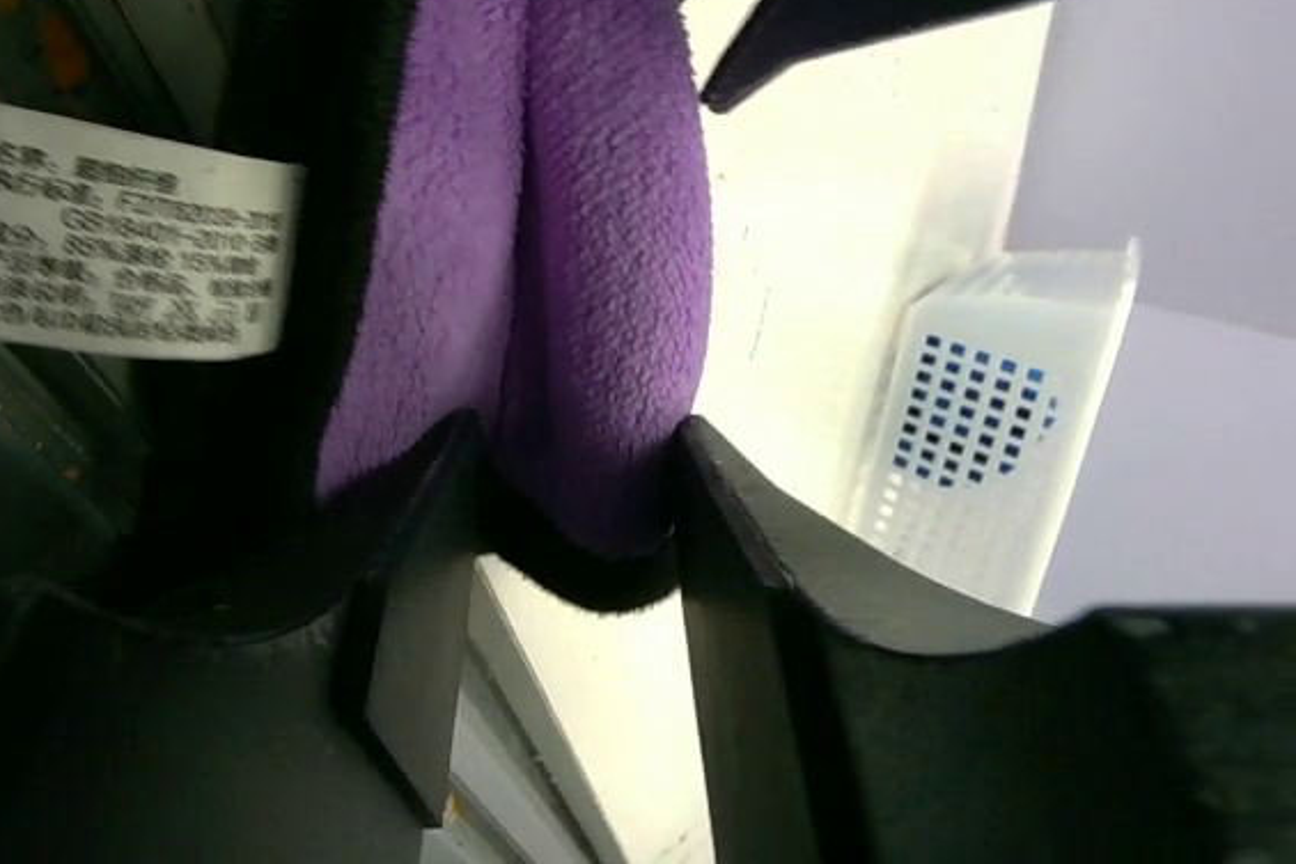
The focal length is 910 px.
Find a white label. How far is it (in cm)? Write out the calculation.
Pixel: (69, 234)
Edge pixels: (85, 352), (116, 132)
Apparent span = sqrt((116 - 85)^2 + (352 - 132)^2) = 222 px
Real span: about 2.0 cm
Depth = focal length * real span / apparent span = 910 * 2.0 / 222 = 8.2 cm
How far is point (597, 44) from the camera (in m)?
0.116
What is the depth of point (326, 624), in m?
0.066
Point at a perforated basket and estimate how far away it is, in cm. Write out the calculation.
Pixel: (1008, 349)
Edge pixels: (893, 369), (1090, 432)
Apparent span = sqrt((1090 - 893)^2 + (432 - 369)^2) = 207 px
Real span: about 10.6 cm
Depth = focal length * real span / apparent span = 910 * 10.6 / 207 = 46.6 cm
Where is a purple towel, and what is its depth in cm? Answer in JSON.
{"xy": [540, 285], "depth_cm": 12.8}
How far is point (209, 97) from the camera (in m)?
0.105
